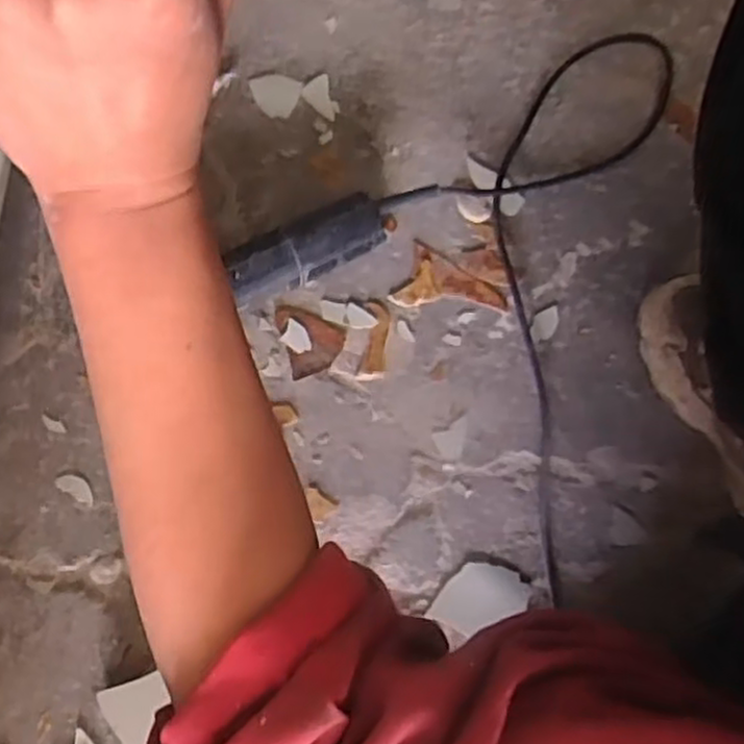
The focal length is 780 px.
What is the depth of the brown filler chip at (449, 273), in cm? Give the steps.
Edge pixels: (388, 294), (508, 297)
Physical size: about 11.5 cm
Size in pixels = sqrt((508 - 388)^2 + (297 - 294)^2) = 120 px
Depth = focal length * physical size / size in pixels = 780 * 11.5 / 120 = 74.8 cm
